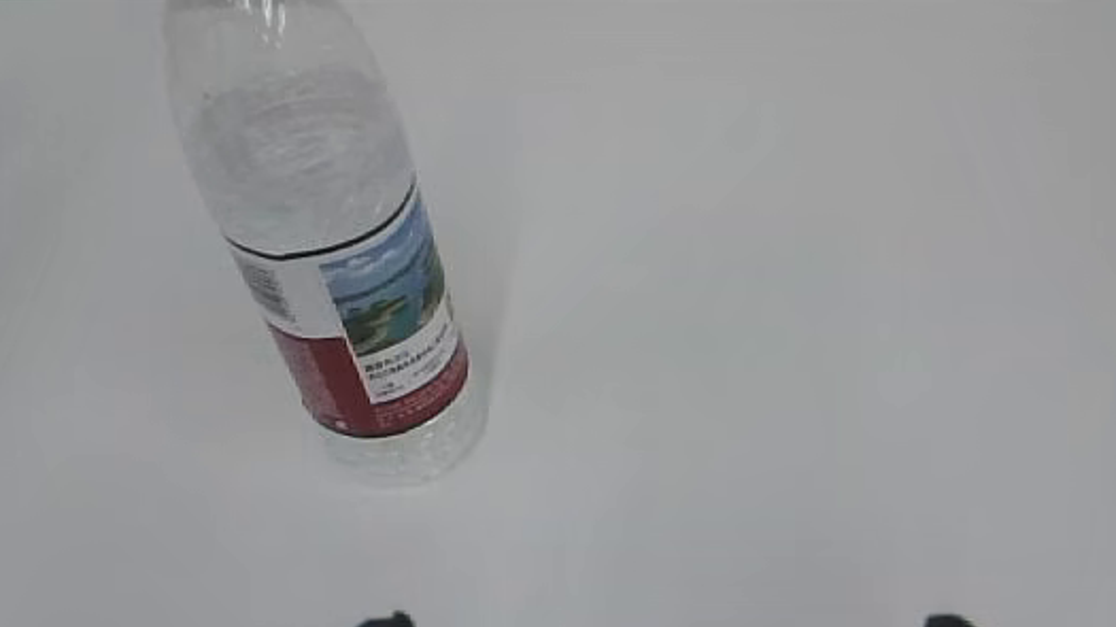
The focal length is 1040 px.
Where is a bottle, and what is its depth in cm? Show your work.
Location: (283, 111)
Opposite edges: (231, 250), (416, 174)
Size in the image = sqrt((416 - 231)^2 + (250 - 174)^2) = 200 px
Physical size: about 5.9 cm
Distance = focal length * physical size / size in the image = 1040 * 5.9 / 200 = 30.7 cm
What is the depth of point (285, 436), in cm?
42.4
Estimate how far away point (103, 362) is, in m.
0.452
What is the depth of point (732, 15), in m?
0.601
